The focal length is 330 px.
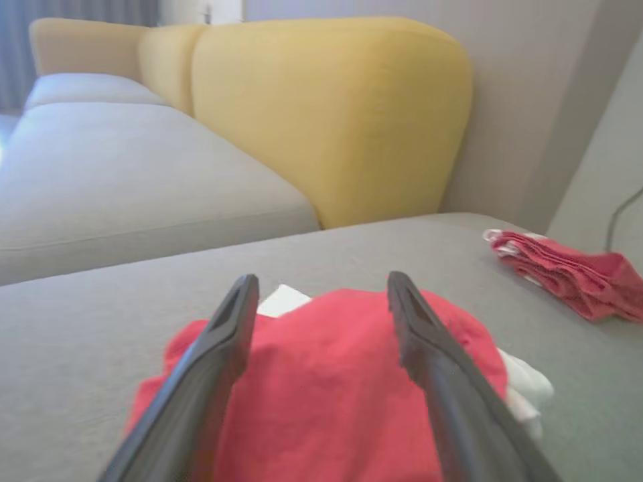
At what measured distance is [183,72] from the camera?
1.45 meters

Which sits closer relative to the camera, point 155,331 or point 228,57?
point 155,331

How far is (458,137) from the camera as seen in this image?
729 mm

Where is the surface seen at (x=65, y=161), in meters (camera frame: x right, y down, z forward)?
(-0.494, -0.154, 0.624)

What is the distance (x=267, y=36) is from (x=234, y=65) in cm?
19.4

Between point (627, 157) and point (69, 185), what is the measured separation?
1.10 m

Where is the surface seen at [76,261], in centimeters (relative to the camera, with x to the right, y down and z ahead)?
(-33.9, 2.8, 44.2)

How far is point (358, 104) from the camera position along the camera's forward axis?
1.968 feet

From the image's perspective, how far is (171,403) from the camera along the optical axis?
61 millimetres

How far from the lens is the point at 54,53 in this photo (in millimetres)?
2085

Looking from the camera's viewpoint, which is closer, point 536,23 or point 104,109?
point 536,23

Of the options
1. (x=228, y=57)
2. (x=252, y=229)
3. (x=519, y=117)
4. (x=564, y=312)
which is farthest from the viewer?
(x=228, y=57)

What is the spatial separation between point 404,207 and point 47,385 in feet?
2.19

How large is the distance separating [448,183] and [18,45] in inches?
139.17

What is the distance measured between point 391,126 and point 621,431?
52.9 centimetres

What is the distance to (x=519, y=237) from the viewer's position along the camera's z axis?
1.273ft

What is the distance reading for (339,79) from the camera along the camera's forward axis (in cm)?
62.5

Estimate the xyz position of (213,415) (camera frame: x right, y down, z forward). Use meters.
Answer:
(-0.023, 0.037, 0.066)

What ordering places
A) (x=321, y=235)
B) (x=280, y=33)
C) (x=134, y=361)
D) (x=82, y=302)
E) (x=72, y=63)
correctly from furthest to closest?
(x=72, y=63)
(x=280, y=33)
(x=321, y=235)
(x=82, y=302)
(x=134, y=361)

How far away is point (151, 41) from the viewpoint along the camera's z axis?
186.8 centimetres

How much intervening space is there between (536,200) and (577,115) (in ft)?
0.60

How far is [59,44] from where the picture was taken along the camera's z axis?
2.08 metres

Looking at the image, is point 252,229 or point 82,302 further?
point 252,229
